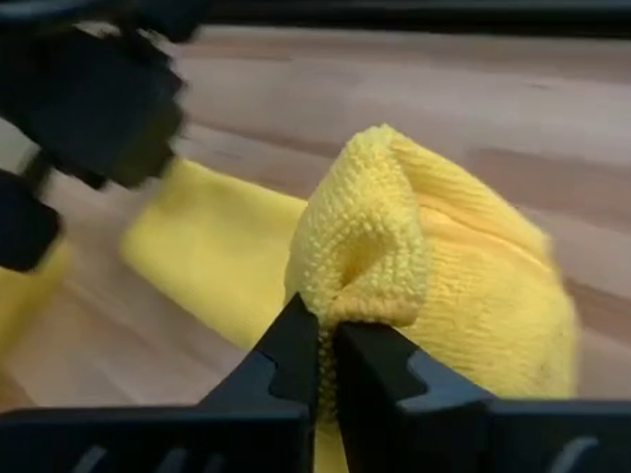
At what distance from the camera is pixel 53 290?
32.5 centimetres

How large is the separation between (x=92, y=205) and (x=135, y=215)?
0.178ft

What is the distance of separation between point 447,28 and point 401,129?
72 millimetres

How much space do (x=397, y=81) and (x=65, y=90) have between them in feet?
0.61

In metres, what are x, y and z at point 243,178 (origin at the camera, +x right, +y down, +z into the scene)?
(-0.048, -0.038, 0.293)

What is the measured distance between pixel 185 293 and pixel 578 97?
0.739 ft

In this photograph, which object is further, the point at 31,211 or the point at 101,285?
the point at 101,285

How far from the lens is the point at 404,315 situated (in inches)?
3.57

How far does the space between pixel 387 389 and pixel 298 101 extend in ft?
0.87

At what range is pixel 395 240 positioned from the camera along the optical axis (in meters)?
0.10

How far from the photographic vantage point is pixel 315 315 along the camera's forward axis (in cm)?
9.1

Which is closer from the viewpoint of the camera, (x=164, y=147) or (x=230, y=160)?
(x=164, y=147)

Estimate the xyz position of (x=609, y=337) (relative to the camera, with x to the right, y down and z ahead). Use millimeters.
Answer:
(112, 39, 180)

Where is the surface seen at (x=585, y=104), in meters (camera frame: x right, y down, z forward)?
(0.128, -0.063, 0.223)

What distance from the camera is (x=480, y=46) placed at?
0.26 metres

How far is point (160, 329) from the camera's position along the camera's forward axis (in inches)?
10.55

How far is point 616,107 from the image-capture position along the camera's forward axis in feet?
0.71

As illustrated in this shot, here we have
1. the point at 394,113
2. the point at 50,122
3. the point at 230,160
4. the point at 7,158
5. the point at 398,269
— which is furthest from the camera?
the point at 7,158

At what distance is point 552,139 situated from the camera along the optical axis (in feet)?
0.73

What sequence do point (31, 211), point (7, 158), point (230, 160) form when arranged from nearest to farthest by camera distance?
point (31, 211) → point (230, 160) → point (7, 158)

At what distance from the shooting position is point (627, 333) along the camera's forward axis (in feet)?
0.59

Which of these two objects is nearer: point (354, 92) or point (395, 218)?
point (395, 218)
